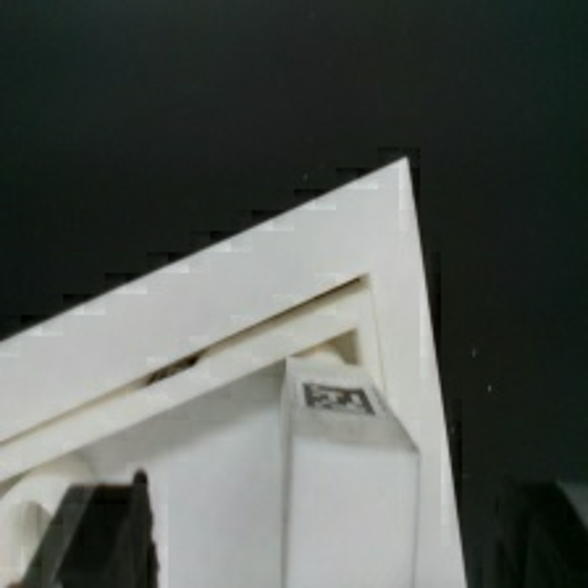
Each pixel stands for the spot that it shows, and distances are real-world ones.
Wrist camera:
point [423, 452]–point [114, 227] distance:
14.1 cm.
lens-to-point [381, 48] distance:
18.5 cm.
viewer distance to point [539, 332]:
19.1 cm.
point [497, 458] depth (from camera):
19.3 cm.
estimated depth of point [423, 452]:
16.1 cm.
